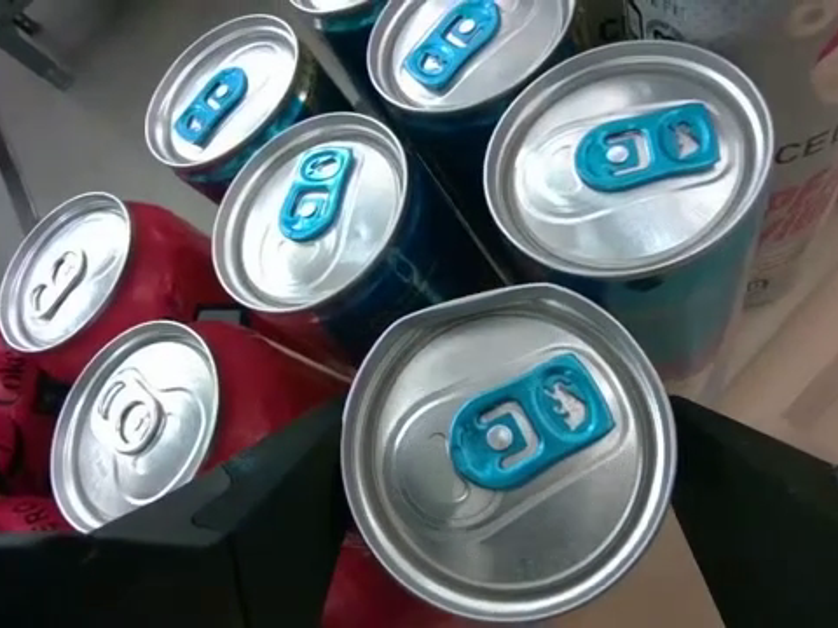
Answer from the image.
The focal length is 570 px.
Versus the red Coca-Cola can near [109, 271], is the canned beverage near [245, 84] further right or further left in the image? Right.
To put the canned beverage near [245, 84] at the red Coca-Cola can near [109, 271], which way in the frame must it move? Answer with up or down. Down.
